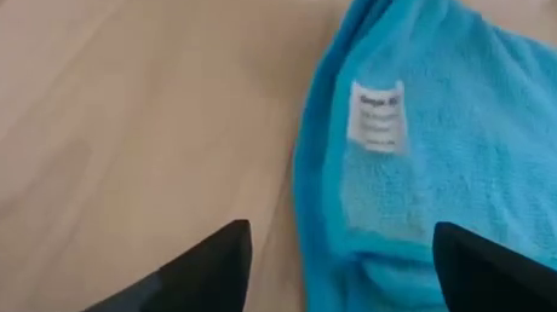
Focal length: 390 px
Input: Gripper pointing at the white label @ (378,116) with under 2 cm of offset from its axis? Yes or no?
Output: no
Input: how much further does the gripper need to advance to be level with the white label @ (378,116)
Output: It's 0.051 m.
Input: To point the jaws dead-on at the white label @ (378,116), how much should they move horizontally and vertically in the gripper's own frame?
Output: Move the gripper 0.020 m right and 0.026 m up.
